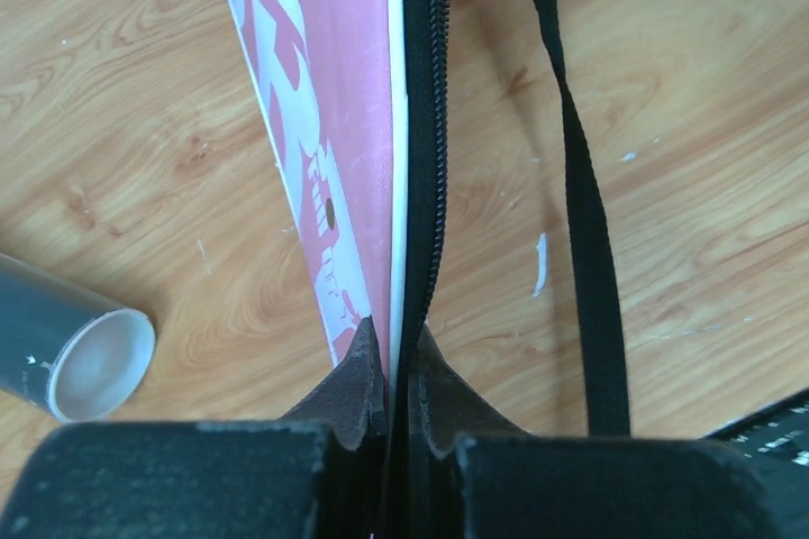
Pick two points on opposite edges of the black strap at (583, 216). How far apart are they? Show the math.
Actual size ≈ 1.8 cm
Opposite edges: (567, 219), (604, 214)
Apparent size = √((604 − 567)² + (219 − 214)²) = 37 px
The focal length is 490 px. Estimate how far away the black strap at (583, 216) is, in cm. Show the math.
Distance from the camera = focal length × actual size ÷ apparent size = 490 × 1.8 ÷ 37 = 23.8 cm
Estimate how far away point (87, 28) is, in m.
0.321
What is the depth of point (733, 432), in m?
0.230
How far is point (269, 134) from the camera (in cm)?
28.8
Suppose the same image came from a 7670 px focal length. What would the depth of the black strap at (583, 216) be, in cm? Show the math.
Distance from the camera = focal length × actual size ÷ apparent size = 7670 × 1.8 ÷ 37 = 373.1 cm
